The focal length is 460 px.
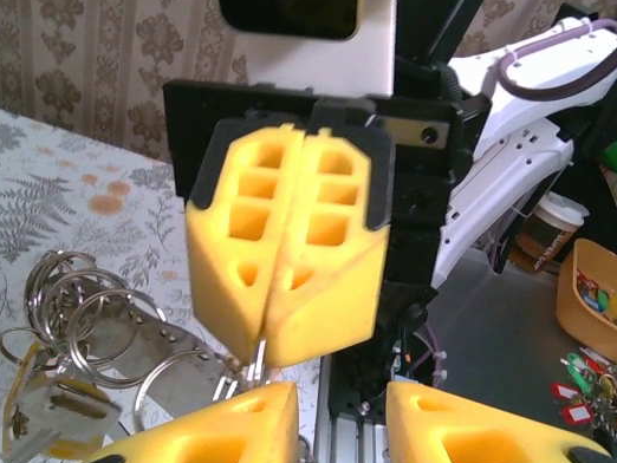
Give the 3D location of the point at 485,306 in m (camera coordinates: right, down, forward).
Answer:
(0.274, 0.116, 0.696)

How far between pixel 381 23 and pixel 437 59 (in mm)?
101

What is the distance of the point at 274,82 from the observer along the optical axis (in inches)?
6.54

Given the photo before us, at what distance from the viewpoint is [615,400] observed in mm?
598

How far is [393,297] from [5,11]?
67.6 centimetres

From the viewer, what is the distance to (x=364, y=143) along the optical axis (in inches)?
5.14

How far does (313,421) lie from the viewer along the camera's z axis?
18.37 inches

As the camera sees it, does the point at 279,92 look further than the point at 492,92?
No

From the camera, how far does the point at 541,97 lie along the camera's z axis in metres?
0.313

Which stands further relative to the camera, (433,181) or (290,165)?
(433,181)

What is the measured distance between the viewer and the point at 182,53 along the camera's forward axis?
68.1cm

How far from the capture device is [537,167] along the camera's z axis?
1.375 feet

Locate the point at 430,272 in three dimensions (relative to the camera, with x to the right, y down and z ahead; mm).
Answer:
(47, 16, 173)

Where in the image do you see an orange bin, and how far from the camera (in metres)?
(612, 304), 0.815 metres

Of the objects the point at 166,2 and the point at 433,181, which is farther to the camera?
the point at 166,2

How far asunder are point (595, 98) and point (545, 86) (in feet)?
0.329

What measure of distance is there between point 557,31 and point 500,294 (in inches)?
18.49

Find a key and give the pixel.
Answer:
(40, 412)

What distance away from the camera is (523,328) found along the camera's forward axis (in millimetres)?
683
